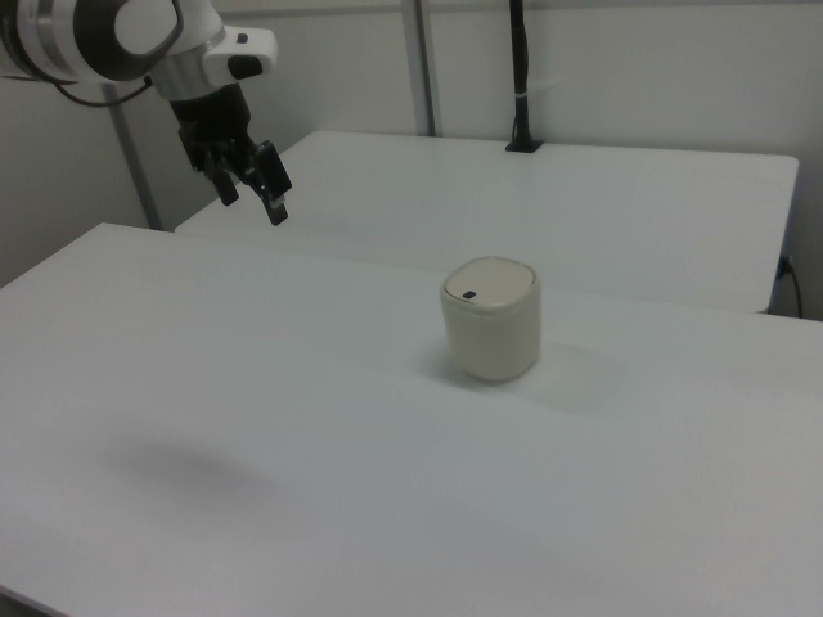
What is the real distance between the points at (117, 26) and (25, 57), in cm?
10.3
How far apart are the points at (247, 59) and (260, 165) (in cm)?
10.8
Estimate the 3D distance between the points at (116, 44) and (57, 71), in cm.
7.3
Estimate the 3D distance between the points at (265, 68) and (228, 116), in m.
0.068
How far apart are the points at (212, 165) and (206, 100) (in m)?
0.099
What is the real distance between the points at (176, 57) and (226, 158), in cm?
12.7
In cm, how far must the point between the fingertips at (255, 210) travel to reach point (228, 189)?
4.7
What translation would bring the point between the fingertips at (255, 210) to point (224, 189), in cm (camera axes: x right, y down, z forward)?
-3.9, -2.6, 1.0
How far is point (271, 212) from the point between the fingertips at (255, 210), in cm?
5.3
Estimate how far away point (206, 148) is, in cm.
87.9
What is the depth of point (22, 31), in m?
0.675
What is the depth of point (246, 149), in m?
0.836
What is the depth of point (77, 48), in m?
0.654
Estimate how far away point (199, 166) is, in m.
0.922
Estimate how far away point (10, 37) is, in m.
0.685
